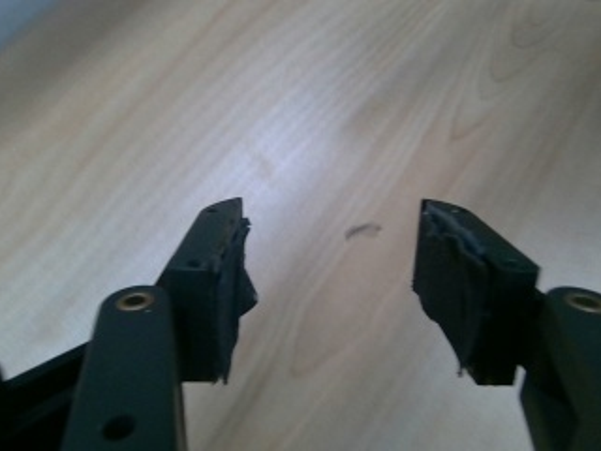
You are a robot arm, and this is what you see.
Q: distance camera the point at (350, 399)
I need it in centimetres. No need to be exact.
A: 15 cm
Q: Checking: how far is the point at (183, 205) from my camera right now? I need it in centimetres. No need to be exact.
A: 16 cm
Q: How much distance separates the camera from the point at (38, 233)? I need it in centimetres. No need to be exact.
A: 15 cm
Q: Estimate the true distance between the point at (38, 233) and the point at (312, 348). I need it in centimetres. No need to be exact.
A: 11 cm
